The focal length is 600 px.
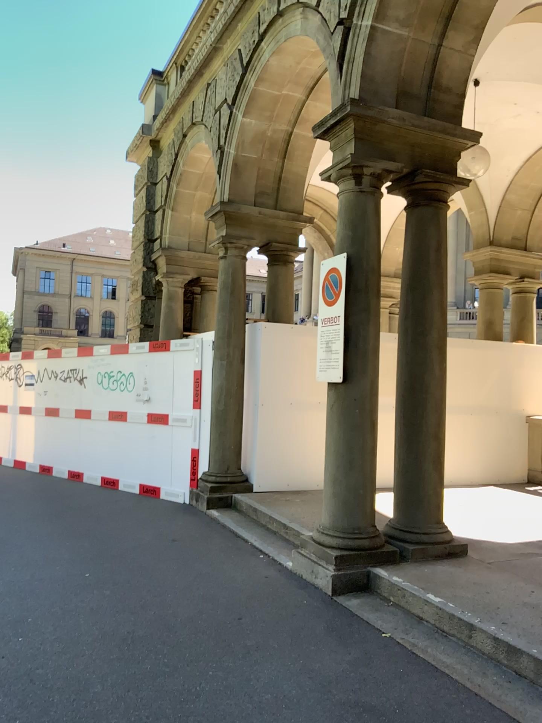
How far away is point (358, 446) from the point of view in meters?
4.72

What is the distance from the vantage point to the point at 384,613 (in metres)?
4.03

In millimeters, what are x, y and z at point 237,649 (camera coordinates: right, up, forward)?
(-202, -1670, 3477)

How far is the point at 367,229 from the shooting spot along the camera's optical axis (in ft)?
15.6

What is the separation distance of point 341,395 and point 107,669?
2514mm

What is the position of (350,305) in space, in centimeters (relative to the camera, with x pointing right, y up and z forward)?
(62, 43, 477)

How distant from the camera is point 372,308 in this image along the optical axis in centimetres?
475

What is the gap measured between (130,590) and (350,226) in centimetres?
327

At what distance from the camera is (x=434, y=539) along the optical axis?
4906 mm

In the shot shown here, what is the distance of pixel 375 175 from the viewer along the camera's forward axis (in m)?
4.84

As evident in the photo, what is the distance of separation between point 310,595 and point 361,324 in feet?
6.72

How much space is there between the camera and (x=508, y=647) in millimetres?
3312

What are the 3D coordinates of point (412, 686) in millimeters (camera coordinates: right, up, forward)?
(718, -1675, 3096)

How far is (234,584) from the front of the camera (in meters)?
4.53

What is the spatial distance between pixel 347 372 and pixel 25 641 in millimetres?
2831

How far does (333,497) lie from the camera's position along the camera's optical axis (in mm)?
4809

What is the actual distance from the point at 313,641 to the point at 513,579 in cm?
163
